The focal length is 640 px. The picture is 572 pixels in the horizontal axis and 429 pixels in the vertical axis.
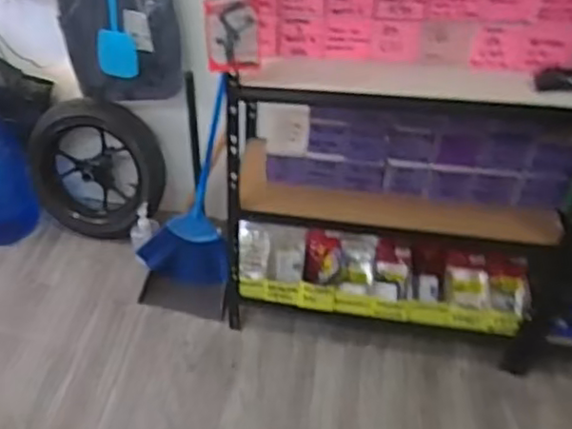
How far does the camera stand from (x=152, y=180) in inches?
77.63

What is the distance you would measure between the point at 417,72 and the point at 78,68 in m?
0.932

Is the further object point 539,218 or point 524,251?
point 524,251

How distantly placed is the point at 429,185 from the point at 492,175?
139mm

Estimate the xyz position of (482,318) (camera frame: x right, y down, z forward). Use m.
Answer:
(0.469, 0.259, 1.699)

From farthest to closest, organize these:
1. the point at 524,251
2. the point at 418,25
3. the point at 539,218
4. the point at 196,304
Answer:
the point at 196,304, the point at 524,251, the point at 539,218, the point at 418,25

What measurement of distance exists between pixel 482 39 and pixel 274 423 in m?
1.026

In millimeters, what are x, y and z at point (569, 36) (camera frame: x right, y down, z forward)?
(518, -335, 1323)

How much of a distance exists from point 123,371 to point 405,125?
39.04 inches

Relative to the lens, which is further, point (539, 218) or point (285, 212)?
point (285, 212)

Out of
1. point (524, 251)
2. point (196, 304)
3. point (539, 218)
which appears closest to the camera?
point (539, 218)

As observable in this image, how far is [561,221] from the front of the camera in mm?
1573

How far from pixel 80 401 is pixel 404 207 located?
998 millimetres

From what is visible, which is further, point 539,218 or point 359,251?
point 359,251

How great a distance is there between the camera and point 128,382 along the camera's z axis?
171.4 cm

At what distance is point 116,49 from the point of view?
66.78 inches

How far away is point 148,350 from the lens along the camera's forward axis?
1.792 m

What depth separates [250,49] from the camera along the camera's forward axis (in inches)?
48.79

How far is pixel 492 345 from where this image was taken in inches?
73.06

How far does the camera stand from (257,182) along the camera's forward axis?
70.59 inches

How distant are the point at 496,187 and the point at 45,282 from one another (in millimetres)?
1333

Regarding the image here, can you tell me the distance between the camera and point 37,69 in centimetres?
182.6

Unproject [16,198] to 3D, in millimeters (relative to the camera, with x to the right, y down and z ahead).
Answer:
(-908, -54, 2020)
